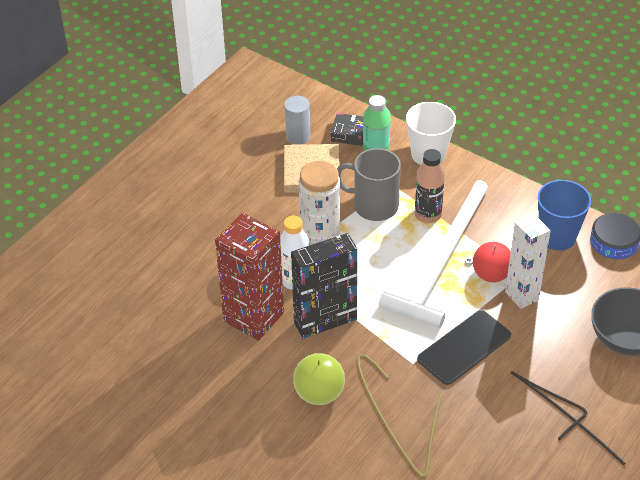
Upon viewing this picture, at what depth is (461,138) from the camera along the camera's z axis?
383.6 cm

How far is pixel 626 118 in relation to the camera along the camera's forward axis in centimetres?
388.4

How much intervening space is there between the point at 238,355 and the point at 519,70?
2081 millimetres

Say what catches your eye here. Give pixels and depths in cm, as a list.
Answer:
- cylinder [297, 120]: 249.9 cm

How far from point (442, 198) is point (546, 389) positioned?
0.412m

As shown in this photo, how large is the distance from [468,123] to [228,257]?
1.884 metres

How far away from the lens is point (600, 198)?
367.0 centimetres

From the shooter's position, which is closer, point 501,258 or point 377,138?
point 501,258

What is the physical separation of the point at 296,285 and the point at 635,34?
232.9 centimetres

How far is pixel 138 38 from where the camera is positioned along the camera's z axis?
13.631 feet

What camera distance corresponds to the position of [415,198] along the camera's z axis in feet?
7.849

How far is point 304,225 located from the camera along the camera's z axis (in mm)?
2344

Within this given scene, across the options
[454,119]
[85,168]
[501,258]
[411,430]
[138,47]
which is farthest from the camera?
[138,47]

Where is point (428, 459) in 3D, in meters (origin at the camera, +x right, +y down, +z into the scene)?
(0.166, 0.336, 2.066)

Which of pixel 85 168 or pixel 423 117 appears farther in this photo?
pixel 85 168

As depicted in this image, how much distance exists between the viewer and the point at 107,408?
214.3cm

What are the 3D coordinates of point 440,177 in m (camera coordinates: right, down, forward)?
(0.208, -0.108, 2.332)

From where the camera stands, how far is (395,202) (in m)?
2.399
